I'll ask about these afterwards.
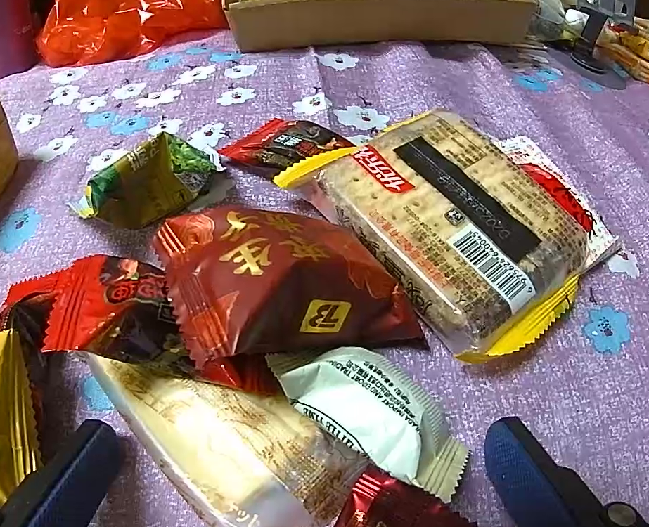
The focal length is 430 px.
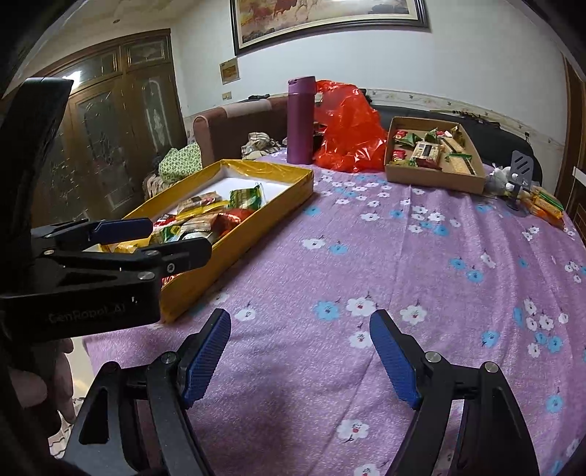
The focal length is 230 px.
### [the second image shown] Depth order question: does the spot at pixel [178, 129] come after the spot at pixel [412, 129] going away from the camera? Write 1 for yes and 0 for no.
1

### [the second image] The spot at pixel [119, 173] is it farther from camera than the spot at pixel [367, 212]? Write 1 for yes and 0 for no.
1

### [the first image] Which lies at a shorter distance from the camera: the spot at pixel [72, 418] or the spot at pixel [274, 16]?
spot at pixel [72, 418]

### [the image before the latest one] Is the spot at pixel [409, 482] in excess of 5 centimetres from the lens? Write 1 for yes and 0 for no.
1

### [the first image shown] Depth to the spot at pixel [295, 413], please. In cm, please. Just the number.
10.3

